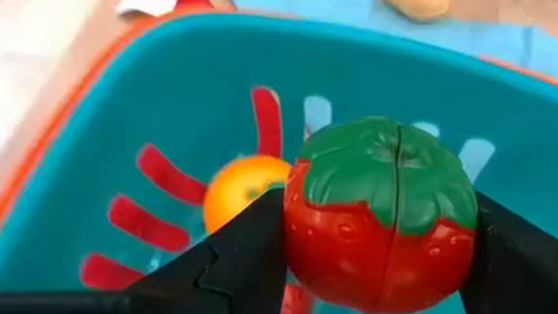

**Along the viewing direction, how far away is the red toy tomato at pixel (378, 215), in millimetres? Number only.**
80

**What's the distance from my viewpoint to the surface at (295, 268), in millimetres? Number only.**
90

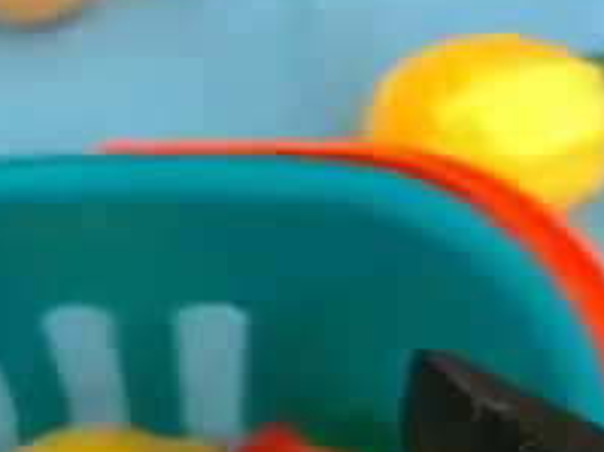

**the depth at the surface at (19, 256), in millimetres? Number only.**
167

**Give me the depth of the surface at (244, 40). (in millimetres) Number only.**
287

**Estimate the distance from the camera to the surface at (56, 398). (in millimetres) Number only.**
213

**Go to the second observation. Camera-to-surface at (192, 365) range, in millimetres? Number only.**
207

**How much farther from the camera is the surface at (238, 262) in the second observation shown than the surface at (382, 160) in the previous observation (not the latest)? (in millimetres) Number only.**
88

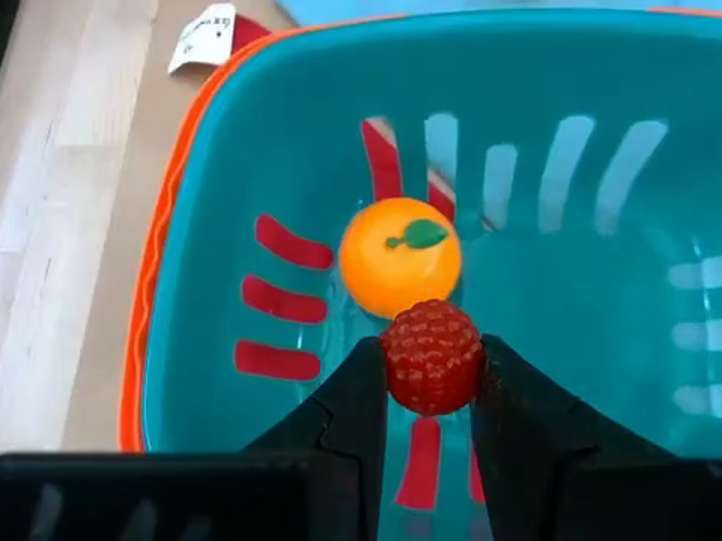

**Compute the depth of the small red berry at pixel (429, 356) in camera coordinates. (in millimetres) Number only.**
95

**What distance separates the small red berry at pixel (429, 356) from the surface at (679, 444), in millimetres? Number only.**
163

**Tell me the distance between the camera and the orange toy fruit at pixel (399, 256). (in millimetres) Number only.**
190

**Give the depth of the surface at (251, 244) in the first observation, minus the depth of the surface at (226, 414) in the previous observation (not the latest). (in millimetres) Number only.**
-143

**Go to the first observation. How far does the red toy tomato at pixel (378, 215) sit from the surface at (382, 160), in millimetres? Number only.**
12

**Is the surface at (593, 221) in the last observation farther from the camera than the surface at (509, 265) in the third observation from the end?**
yep

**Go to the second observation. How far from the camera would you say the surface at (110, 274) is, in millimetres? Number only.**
175

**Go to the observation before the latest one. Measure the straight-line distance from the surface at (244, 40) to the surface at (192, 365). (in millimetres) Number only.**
115

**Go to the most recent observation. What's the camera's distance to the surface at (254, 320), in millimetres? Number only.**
204

